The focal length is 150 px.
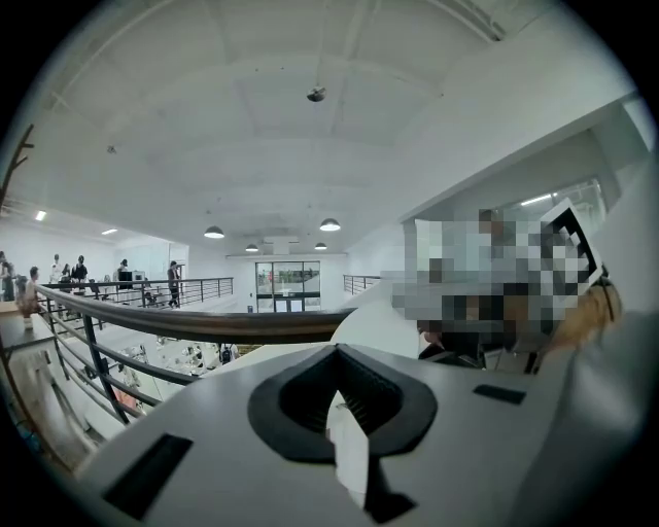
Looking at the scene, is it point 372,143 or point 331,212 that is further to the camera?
point 331,212

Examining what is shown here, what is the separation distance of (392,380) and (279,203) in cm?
480.7

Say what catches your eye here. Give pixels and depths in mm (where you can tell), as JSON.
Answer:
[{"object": "dark curved handrail", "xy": [205, 323], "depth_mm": 327}, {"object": "white vaulted ceiling", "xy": [308, 143], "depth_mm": 2501}, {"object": "white slip", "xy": [352, 455]}]

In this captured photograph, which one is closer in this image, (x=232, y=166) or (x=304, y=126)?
(x=304, y=126)

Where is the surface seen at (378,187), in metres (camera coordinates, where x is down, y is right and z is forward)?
(-1.913, 1.121, 3.453)

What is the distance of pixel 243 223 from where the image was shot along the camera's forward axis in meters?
4.917

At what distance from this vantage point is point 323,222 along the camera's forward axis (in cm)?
362.8

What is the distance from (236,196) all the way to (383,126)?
383.0 cm

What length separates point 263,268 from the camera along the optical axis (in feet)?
21.181

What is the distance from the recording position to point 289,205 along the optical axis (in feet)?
14.179

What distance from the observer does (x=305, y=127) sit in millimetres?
2156

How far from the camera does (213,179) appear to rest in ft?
9.433

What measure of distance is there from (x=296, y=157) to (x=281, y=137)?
0.549 meters

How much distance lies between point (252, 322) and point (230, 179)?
13.531 ft

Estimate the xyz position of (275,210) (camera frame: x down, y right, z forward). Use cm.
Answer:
(-174.0, -175.2, 450.3)

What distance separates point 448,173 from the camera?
1.558 m

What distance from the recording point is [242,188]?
11.192ft

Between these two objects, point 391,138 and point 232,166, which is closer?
point 391,138
